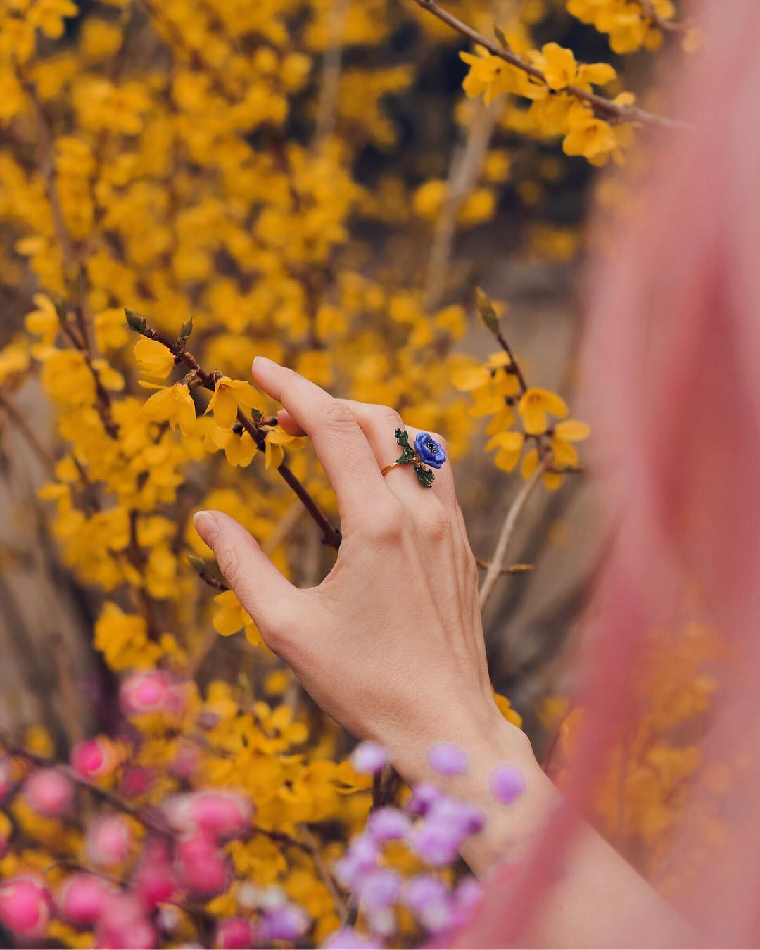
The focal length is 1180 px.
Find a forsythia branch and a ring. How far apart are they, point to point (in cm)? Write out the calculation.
Forsythia branch: pixel (250, 428), depth ~ 45.3 cm
Ring: pixel (418, 456), depth ~ 47.0 cm
Gap in the image plane ~ 6.6 cm
Depth gap = 47.0 - 45.3 = 1.7 cm
Total distance = sqrt(gap in the image plane**2 + depth gap**2) = sqrt(6.6**2 + 1.7**2) = 6.8 cm
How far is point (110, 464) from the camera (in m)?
0.583
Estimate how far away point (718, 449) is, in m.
0.295
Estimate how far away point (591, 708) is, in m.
0.293
